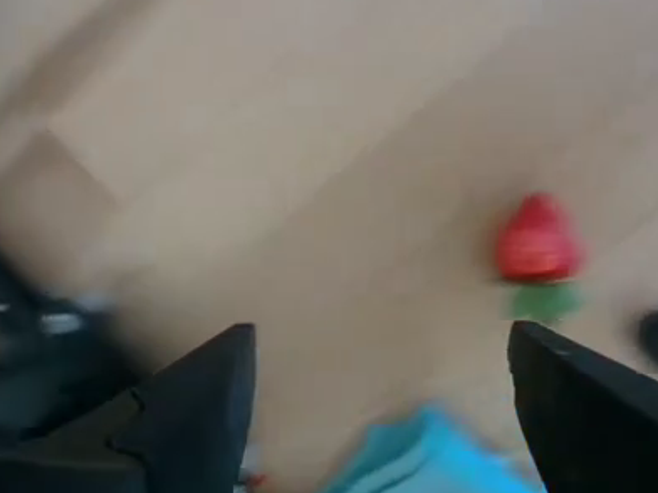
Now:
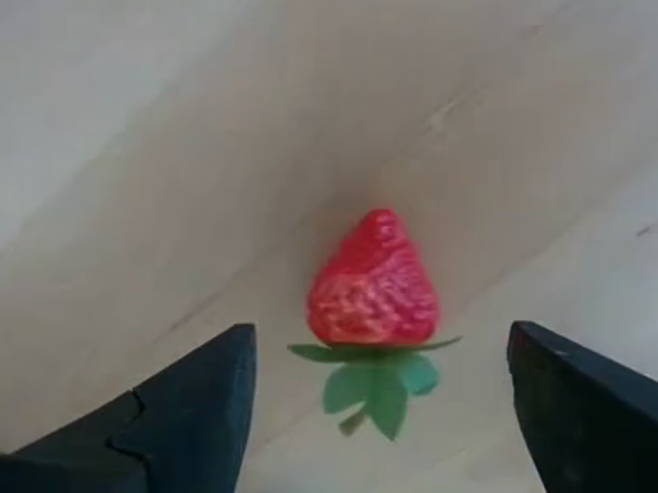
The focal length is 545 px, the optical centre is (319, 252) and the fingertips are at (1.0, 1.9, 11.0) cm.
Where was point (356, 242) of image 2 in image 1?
[525, 211]
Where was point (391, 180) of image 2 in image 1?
[543, 177]
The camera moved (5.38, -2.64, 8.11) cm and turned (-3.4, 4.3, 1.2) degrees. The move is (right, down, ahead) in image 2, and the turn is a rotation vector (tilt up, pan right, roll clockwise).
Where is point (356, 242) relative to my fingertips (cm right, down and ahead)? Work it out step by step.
In image 1: (525, 211)
Lens distortion: small
With the camera's turn undone = (525, 211) rotated by (3.4, -4.3, -1.2) degrees = (479, 176)
Parallax in x = 479 - 356 = 123 px
Pixels from centre = 479 - 319 = 160 px
Depth = (focal length * move right - pixels from centre * move ahead) / parallax = (545 * 5.38 - 160 * 8.11) / 123 = (2932.1 - 1297.6) / 123 = 1634.5 / 123 = 13.3 cm
Right of the camera = (x - centre x) * depth / focal length = (356 - 319) * 13.3 / 545 = 0.9 cm
Down from the camera = (y - centre y) * depth / focal length = (242 - 252) * 13.3 / 545 = -0.2 cm
From the fingertips = (right, down, depth) - fingertips = (0.9, -0.2, 13.3) - (1.0, 1.9, 11.0) = (-0.1, -2.1, 2.3) cm
Would the fingertips close on that exact spot? no
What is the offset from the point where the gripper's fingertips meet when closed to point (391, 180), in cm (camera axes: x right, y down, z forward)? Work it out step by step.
In image 1: (543, 177)
Lens distortion: small
With the camera's turn undone = (543, 177) rotated by (3.4, -4.3, -1.2) degrees = (497, 142)
Parallax in x = 497 - 391 = 106 px
Pixels from centre = 497 - 319 = 178 px
Depth = (focal length * move right - pixels from centre * move ahead) / parallax = (545 * 5.38 - 178 * 8.11) / 106 = (2932.1 - 1443.58) / 106 = 1488.52 / 106 = 14.0 cm
Right of the camera = (x - centre x) * depth / focal length = (391 - 319) * 14.0 / 545 = 1.8 cm
Down from the camera = (y - centre y) * depth / focal length = (180 - 252) * 14.0 / 545 = -1.8 cm
From the fingertips = (right, down, depth) - fingertips = (1.8, -1.8, 14.0) - (1.0, 1.9, 11.0) = (0.8, -3.7, 3.0) cm
Would the fingertips close on that exact spot? no
